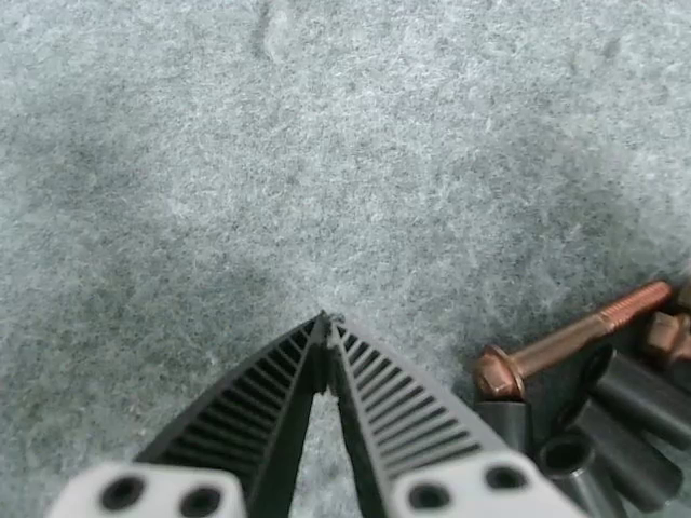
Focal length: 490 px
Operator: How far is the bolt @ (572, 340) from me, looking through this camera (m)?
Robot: Roughly 0.16 meters.
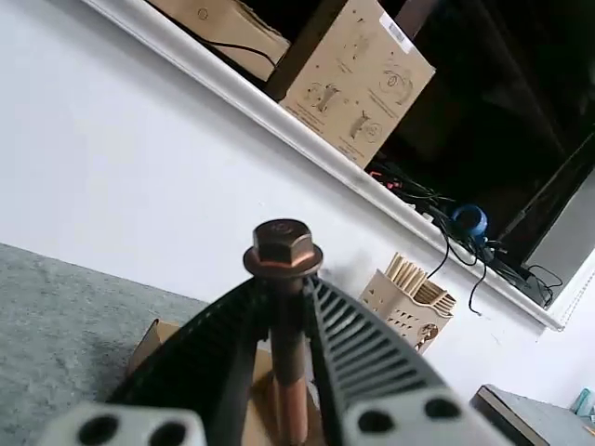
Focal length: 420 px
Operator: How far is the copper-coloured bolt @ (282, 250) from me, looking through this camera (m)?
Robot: Roughly 0.11 meters.
